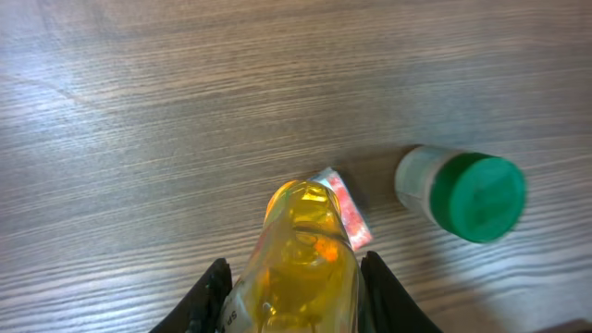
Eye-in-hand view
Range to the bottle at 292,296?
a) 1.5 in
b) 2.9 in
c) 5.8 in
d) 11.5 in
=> b)
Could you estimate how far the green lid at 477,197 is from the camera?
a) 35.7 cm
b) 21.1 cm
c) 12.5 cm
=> b)
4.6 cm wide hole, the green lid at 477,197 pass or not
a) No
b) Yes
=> a)
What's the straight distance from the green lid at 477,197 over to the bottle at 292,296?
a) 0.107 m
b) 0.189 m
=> b)
